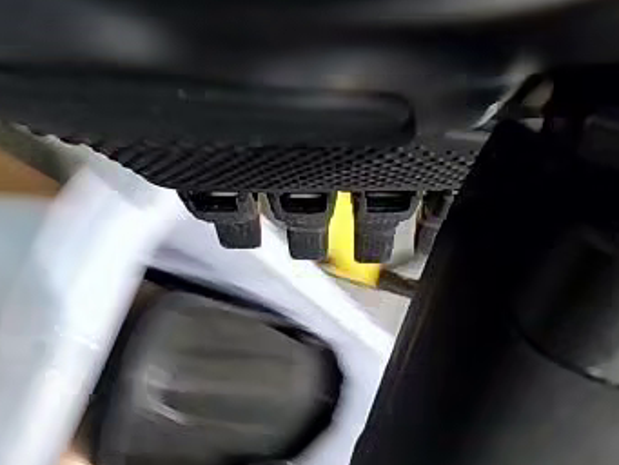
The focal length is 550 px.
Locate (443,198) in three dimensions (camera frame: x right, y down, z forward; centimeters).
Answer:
(3.1, -0.7, 12.6)

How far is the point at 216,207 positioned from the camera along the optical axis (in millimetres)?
135

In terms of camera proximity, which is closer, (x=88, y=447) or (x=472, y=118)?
(x=472, y=118)

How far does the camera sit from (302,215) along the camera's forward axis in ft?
0.46

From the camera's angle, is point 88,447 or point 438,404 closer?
point 438,404

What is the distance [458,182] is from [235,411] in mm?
372

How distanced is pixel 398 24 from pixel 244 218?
0.326 ft

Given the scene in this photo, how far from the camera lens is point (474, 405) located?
64 millimetres

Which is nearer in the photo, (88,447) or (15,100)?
(15,100)

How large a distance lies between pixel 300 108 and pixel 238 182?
0.04 meters

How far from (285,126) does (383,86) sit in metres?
0.01

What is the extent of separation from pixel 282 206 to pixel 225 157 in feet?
0.15

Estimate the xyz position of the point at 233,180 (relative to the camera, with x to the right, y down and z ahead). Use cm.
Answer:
(-1.3, -0.9, 10.3)

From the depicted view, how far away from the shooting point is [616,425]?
0.189 feet

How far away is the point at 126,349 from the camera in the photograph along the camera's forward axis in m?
0.36

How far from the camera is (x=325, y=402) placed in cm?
53.0

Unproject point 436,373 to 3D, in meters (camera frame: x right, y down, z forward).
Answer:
(0.016, 0.018, 0.068)

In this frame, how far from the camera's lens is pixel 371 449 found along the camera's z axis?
8.0cm

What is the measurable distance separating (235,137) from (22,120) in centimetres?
2.5

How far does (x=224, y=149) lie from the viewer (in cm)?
9.0

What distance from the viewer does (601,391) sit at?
0.06 metres
